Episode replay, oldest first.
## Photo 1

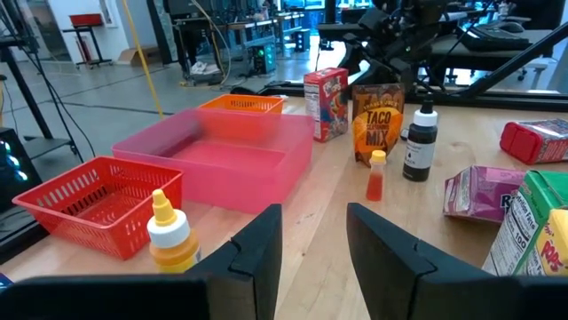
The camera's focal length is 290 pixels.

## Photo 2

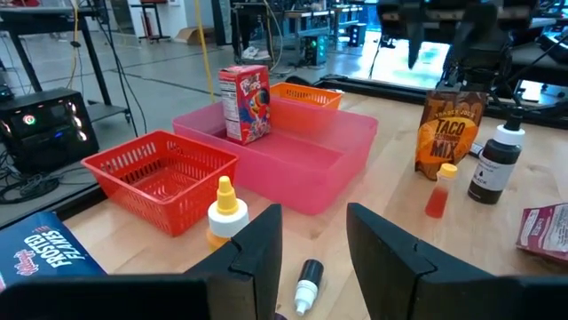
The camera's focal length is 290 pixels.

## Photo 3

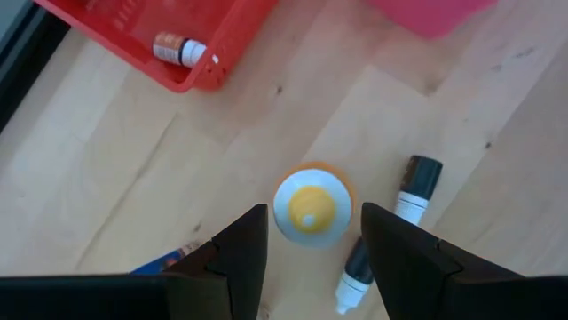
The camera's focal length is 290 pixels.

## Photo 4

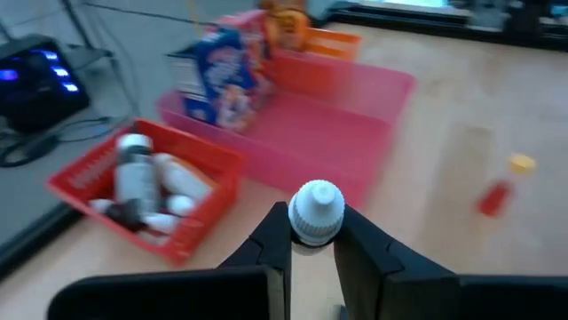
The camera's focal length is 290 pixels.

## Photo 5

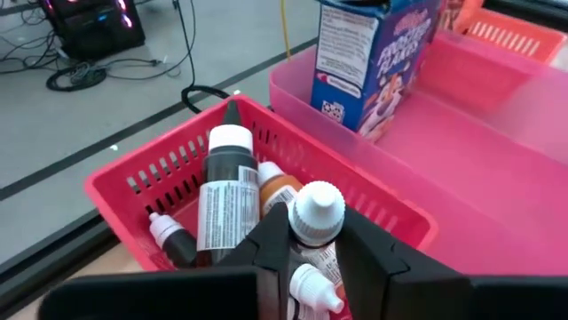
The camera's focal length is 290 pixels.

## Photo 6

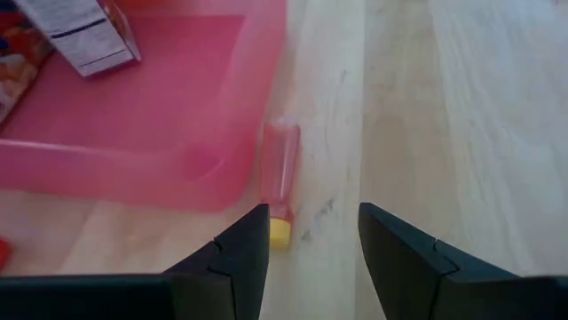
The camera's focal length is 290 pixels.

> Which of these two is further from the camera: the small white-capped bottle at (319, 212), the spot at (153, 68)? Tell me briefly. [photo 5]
I think the spot at (153, 68).
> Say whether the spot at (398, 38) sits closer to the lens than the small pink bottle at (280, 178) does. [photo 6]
No.
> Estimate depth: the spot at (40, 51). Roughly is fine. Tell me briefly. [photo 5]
Depth: 73 in.
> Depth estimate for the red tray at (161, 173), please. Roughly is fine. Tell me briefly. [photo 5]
That's 7 in.
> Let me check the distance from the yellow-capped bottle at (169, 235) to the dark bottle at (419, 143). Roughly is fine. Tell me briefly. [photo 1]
Approximately 13 in.
